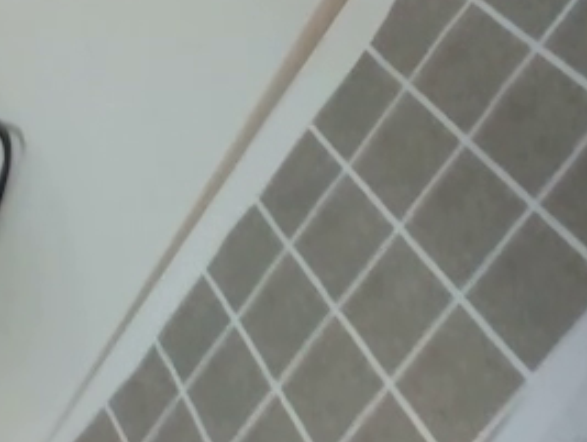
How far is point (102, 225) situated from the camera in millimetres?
677

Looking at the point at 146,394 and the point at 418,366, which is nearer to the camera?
the point at 418,366

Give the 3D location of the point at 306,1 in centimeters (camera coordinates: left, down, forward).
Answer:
(-0.5, -9.8, 61.3)

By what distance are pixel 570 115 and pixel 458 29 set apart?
8.0 centimetres

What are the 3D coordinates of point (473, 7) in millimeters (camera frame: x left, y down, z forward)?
(-66, -78, 512)

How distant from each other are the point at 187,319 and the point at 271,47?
133 millimetres

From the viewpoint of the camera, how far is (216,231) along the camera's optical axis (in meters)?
0.592

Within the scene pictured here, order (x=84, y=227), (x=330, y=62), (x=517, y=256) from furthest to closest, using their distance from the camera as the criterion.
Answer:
(x=84, y=227) → (x=330, y=62) → (x=517, y=256)

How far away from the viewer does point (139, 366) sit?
0.596 metres

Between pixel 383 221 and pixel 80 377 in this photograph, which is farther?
pixel 80 377

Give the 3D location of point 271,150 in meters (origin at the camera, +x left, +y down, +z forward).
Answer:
(0.010, -0.030, 0.583)

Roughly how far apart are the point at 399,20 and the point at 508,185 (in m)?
0.116

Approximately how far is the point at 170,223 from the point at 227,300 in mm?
78

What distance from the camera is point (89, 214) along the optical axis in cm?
69.2

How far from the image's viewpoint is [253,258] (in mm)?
560

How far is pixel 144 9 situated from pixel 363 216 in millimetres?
271

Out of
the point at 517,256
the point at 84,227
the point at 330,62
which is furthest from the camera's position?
the point at 84,227

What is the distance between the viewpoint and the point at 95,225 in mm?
681

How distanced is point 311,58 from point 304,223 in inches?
3.30

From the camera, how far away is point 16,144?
79.4 cm

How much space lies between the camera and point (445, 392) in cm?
44.0

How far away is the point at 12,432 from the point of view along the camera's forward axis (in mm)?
663
